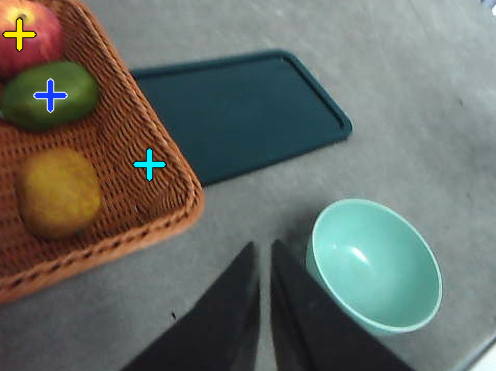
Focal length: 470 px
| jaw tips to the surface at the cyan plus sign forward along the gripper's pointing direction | 26.0 cm |
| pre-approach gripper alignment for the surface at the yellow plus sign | 20.8 cm left, 1.6 cm up |
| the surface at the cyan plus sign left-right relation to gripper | left |
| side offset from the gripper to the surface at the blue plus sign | 17.9 cm left |
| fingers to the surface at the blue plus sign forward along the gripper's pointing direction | 27.6 cm |
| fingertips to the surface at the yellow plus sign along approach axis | 30.0 cm |
